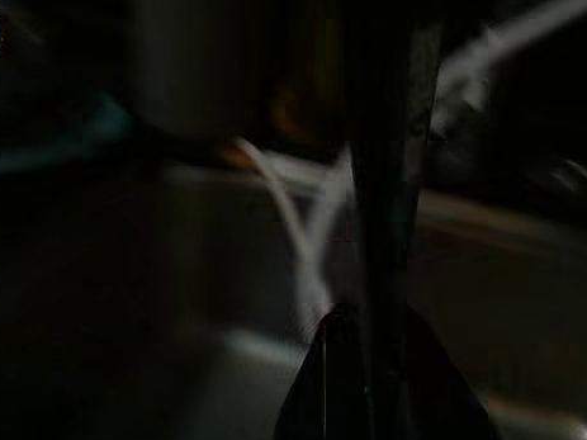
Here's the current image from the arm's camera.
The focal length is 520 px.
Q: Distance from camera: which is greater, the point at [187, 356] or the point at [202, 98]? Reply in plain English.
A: the point at [187, 356]
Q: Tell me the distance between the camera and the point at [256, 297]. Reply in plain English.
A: Maybe 477 mm.
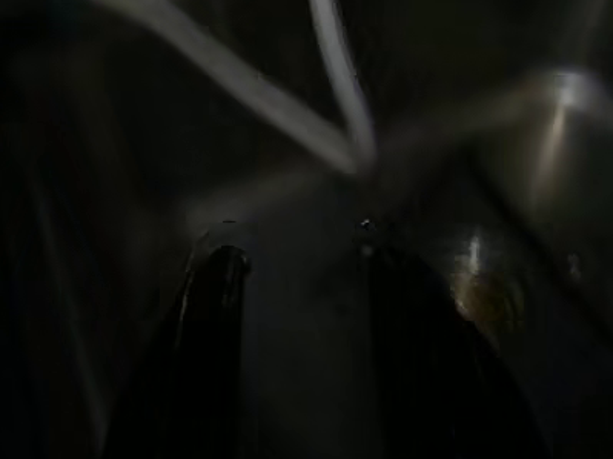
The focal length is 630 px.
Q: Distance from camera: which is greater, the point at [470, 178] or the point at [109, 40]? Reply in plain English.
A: the point at [470, 178]
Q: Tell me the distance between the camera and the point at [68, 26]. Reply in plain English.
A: Maybe 353 mm.
